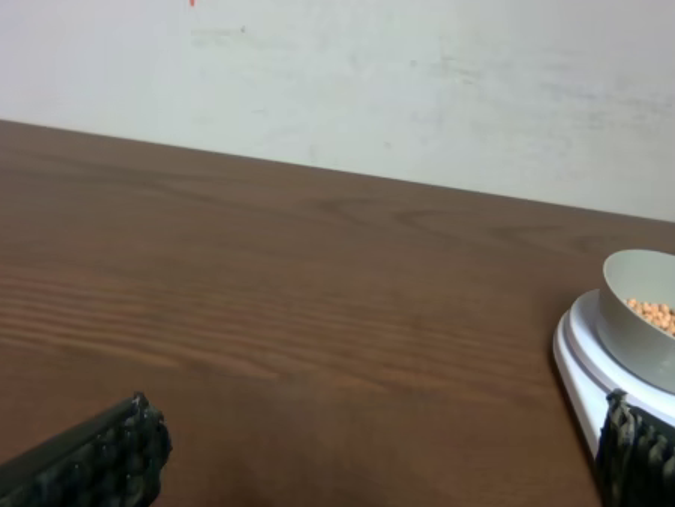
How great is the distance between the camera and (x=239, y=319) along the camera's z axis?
0.36 m

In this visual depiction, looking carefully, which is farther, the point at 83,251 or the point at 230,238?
the point at 230,238

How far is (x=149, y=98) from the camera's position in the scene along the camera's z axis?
595mm

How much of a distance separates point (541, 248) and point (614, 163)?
18.8 cm

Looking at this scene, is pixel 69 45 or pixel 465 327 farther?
pixel 69 45

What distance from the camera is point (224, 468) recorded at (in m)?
0.26

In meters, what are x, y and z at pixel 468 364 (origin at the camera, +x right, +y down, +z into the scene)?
(0.095, 0.081, 0.347)

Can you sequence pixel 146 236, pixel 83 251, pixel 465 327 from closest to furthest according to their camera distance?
pixel 465 327 → pixel 83 251 → pixel 146 236

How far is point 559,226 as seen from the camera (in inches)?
21.97

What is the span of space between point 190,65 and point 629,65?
0.50 meters

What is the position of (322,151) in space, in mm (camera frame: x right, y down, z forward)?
(-17, -126, 610)

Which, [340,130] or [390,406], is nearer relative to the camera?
[390,406]

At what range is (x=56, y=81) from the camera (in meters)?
0.59

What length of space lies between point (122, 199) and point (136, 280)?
0.14m

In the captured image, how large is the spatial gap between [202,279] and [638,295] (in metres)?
0.34

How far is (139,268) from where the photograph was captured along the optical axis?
40.0 cm

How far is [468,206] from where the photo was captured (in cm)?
56.9

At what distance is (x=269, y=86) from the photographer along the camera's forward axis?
575mm

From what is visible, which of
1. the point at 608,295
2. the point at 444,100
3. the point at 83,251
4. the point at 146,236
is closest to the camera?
the point at 608,295

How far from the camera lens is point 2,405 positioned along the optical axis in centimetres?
28.3

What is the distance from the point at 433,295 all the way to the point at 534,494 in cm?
18.1

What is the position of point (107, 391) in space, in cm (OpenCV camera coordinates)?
(-13.3, 8.1, 29.8)

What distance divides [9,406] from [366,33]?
462mm
